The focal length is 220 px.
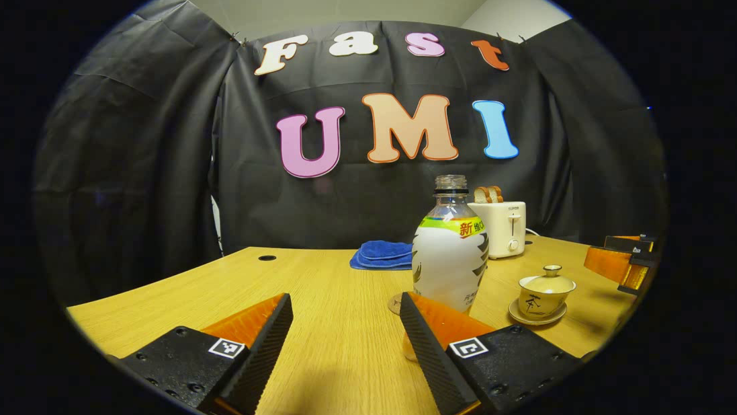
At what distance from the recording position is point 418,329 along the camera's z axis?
101 mm

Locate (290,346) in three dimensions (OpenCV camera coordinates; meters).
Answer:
(-0.083, 0.182, 0.184)

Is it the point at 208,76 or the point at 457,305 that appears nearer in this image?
the point at 457,305

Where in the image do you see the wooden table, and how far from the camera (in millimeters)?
[321, 278], 428 millimeters

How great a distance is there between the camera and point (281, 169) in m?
0.767

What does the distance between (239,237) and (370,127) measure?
69.5cm

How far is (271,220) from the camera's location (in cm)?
75.4

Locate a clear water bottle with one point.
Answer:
(449, 261)

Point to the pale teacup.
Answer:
(545, 292)

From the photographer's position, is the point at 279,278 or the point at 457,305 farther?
the point at 279,278

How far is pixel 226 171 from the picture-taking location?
0.681 m

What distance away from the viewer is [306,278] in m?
0.423

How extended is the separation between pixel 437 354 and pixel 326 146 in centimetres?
78.6

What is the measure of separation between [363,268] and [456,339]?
0.427m

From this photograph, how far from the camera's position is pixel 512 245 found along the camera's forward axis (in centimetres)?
44.7

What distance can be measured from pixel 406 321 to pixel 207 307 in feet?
1.027

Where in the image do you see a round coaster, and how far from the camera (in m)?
(395, 304), 0.303 m

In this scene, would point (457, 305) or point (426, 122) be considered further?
point (426, 122)

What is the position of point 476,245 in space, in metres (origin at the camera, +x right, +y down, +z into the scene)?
(0.076, 0.030, 0.135)

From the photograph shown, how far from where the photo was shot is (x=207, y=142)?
0.648 metres

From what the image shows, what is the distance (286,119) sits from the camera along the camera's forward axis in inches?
29.92
